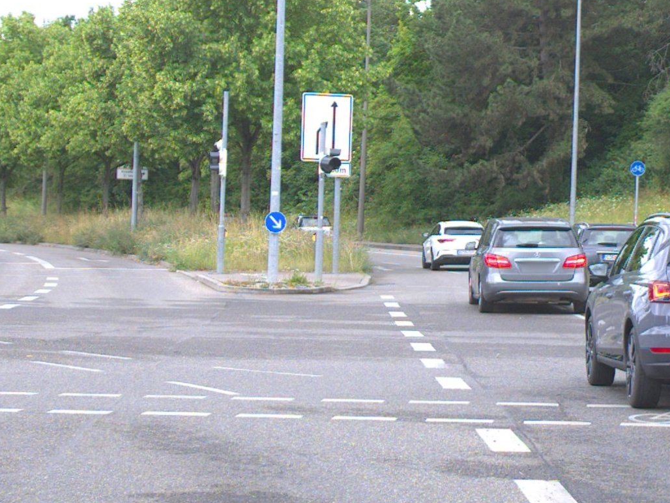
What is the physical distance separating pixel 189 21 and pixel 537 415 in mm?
45344

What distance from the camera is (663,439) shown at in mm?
15055

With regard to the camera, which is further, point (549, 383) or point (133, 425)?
point (549, 383)

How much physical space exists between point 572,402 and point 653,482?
5716mm

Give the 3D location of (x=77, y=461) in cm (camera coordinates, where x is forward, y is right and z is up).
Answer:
(1322, -152, -123)

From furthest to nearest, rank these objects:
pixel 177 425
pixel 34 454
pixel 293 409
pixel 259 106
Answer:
pixel 259 106
pixel 293 409
pixel 177 425
pixel 34 454

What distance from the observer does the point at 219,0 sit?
6295cm

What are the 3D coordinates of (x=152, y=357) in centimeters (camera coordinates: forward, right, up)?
(2350, -192, -111)

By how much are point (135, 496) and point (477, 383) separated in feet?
29.2

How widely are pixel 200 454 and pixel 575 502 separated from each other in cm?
304

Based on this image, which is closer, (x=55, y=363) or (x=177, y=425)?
(x=177, y=425)

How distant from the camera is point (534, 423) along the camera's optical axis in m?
15.9

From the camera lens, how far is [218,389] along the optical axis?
18903 millimetres

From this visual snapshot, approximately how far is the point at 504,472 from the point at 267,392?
6.00 metres

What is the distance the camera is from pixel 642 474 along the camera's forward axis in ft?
42.5

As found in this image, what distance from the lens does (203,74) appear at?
61.2 m

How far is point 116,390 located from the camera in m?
18.6

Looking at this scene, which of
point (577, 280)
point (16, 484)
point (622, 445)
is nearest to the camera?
point (16, 484)

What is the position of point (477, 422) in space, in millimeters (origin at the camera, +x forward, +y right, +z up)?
(16195, 1032, -1228)

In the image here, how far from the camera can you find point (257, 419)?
1618 centimetres

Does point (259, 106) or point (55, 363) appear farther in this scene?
point (259, 106)

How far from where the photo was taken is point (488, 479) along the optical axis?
1264cm

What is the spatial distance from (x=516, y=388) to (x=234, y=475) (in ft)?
24.3
